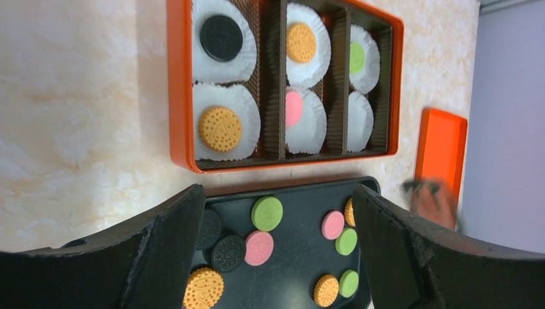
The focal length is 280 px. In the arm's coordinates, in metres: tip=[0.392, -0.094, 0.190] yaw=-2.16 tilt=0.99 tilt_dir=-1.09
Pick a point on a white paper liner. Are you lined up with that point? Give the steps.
White paper liner: at (247, 112)
Where the gripper would land if it went straight down: (196, 170)
Offset right in the image ≈ 0.075 m
Offset up in the image ≈ 0.059 m
Image right, in the arm's axes = (cos(yaw), sin(yaw)) = (cos(-2.16), sin(-2.16)) = (-0.556, -0.831)
Image up, in the arm's axes = (-sin(yaw), cos(yaw)) = (0.831, -0.556)
Move = offset right × image right + offset up × image up = 0.075 × (-0.556, -0.831) + 0.059 × (0.831, -0.556) = (0.007, -0.095) m
Target = tip + move = (0.392, -0.094) + (0.007, -0.095) = (0.399, -0.189) m
Length of the move = √(0.007² + (-0.095)²) = 0.095 m
Lined up (within 0.02 m)? 0.095 ≥ 0.02, so no
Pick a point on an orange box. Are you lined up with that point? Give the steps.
Orange box: at (180, 90)
Where the gripper would land if it went straight down: (196, 170)
Offset right in the image ≈ -0.011 m
Offset up in the image ≈ 0.071 m
Image right, in the arm's axes = (cos(yaw), sin(yaw)) = (cos(-2.16), sin(-2.16)) = (-0.556, -0.831)
Image up, in the arm's axes = (-sin(yaw), cos(yaw)) = (0.831, -0.556)
Move = offset right × image right + offset up × image up = -0.011 × (-0.556, -0.831) + 0.071 × (0.831, -0.556) = (0.065, -0.030) m
Target = tip + move = (0.392, -0.094) + (0.065, -0.030) = (0.457, -0.124) m
Length of the move = √(0.065² + (-0.030)²) = 0.072 m
Lined up (within 0.02 m)? 0.072 ≥ 0.02, so no
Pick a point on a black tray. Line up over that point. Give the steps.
Black tray: at (299, 203)
Where the gripper would land if it went straight down: (196, 170)
Offset right in the image ≈ 0.168 m
Offset up in the image ≈ -0.060 m
Image right, in the arm's axes = (cos(yaw), sin(yaw)) = (cos(-2.16), sin(-2.16)) = (-0.556, -0.831)
Image up, in the arm's axes = (-sin(yaw), cos(yaw)) = (0.831, -0.556)
Move = offset right × image right + offset up × image up = 0.168 × (-0.556, -0.831) + (-0.060) × (0.831, -0.556) = (-0.143, -0.106) m
Target = tip + move = (0.392, -0.094) + (-0.143, -0.106) = (0.249, -0.200) m
Length of the move = √((-0.143)² + (-0.106)²) = 0.178 m
Lined up already (within 0.02 m)? 0.178 ≥ 0.02, so no
